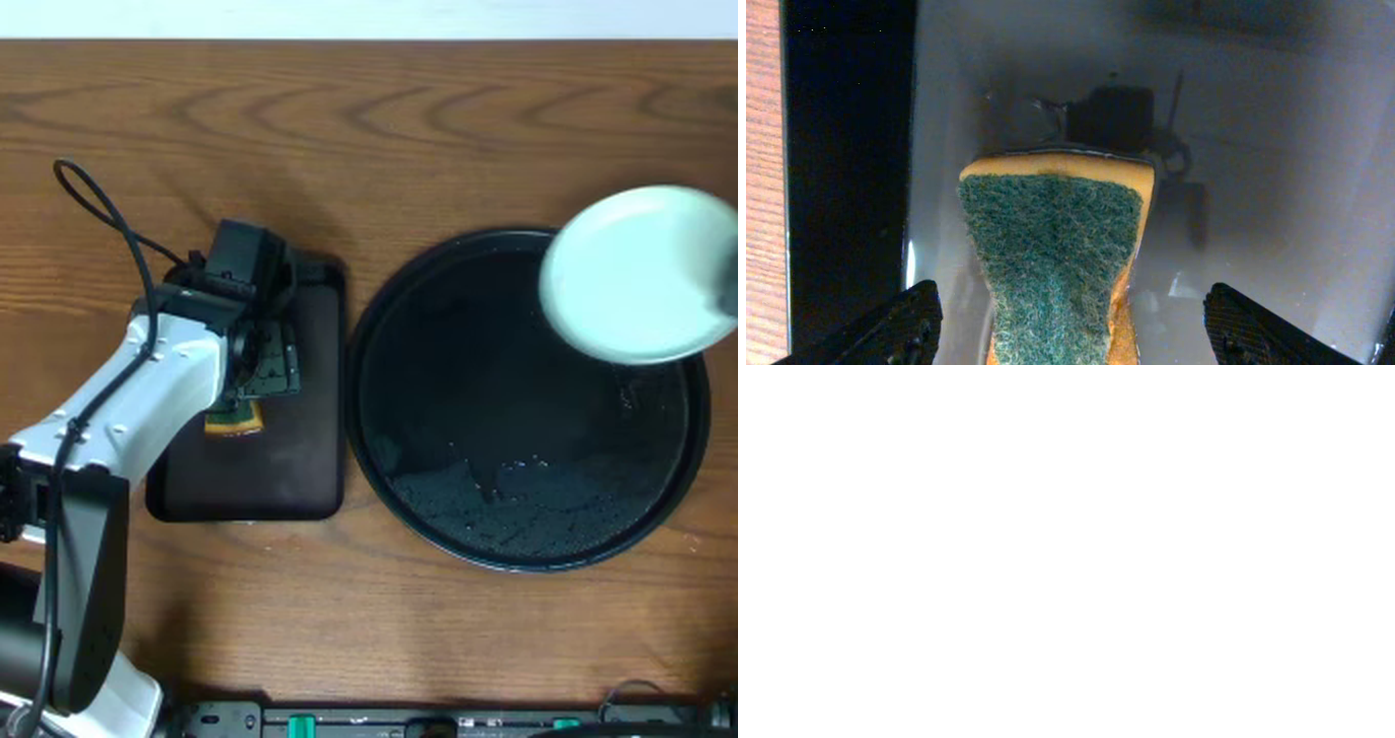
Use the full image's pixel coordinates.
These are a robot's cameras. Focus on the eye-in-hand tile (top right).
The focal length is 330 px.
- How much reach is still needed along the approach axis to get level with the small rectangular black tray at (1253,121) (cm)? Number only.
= 3.3
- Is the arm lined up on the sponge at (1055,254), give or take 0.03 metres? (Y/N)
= Y.
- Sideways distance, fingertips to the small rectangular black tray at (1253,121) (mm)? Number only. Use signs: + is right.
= 59
